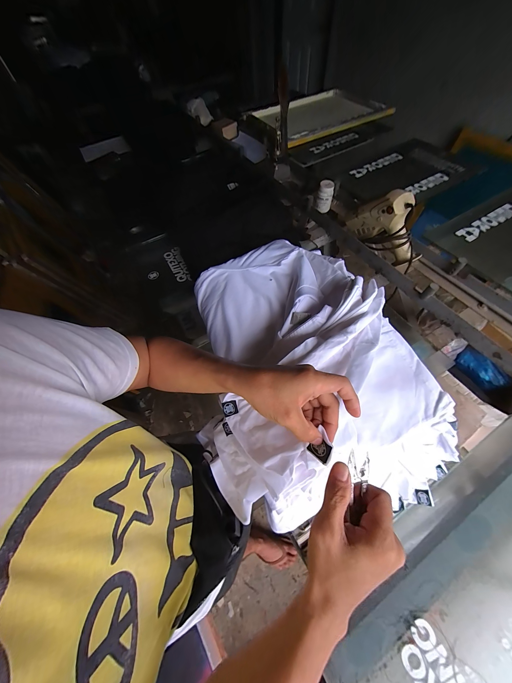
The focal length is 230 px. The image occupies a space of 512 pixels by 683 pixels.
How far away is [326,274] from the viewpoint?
530 mm

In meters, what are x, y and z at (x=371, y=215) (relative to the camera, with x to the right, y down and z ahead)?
(0.394, -0.430, 0.768)

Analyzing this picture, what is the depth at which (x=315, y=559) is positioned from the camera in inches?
8.18

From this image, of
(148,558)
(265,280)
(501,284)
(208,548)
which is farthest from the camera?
(501,284)

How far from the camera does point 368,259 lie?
31.72 inches

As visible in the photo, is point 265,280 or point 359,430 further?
point 265,280

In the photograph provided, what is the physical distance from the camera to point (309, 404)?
0.29m

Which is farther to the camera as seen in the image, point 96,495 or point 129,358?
point 129,358

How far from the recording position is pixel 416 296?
70.2cm

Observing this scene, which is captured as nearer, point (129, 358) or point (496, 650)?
point (129, 358)

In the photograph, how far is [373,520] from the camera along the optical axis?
0.688 feet

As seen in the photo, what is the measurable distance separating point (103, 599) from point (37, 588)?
0.08 m

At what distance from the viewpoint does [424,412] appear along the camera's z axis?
1.362 ft

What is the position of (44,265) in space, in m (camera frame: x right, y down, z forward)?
(-1.126, -0.405, 1.202)

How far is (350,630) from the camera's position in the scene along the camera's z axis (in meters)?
0.37

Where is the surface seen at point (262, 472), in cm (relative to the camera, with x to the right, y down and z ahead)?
(0.9, 18.9, 32.6)

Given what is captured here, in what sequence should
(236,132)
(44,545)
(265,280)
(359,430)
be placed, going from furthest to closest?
(236,132) > (265,280) > (359,430) > (44,545)

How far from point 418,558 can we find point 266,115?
2.54m

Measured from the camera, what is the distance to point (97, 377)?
0.26 meters

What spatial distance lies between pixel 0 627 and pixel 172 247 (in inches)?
35.83

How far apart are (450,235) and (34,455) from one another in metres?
1.24

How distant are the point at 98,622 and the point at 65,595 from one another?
5.4 cm

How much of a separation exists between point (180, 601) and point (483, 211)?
59.12 inches
